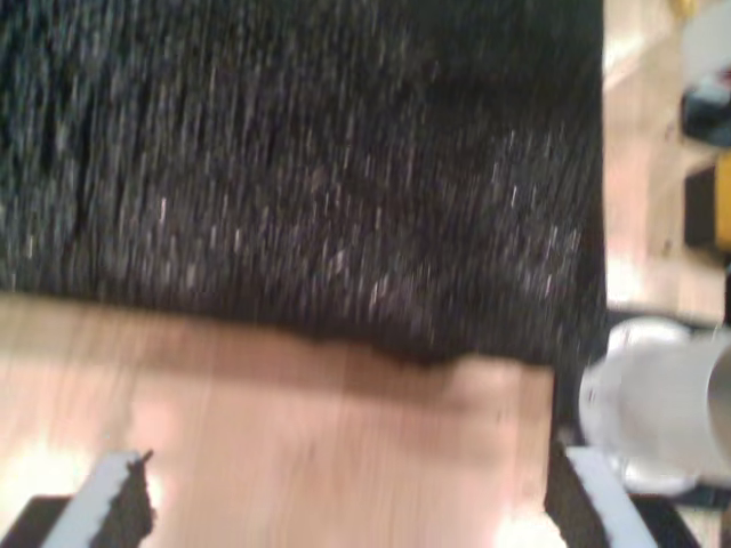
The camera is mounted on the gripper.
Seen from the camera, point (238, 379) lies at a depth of 437 mm.
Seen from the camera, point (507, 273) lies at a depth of 393 mm.
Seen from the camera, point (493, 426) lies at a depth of 481 mm.
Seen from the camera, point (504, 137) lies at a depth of 413 mm.
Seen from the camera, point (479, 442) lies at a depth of 477 mm.
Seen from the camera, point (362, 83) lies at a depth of 394 mm.
